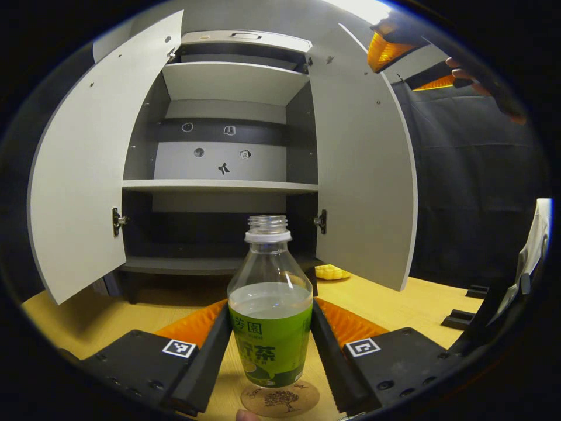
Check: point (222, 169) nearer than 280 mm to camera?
no
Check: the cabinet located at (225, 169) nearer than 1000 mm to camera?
yes
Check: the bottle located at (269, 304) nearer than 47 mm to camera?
no
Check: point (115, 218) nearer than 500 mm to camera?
yes
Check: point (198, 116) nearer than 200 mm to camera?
no
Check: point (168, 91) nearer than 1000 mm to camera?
yes
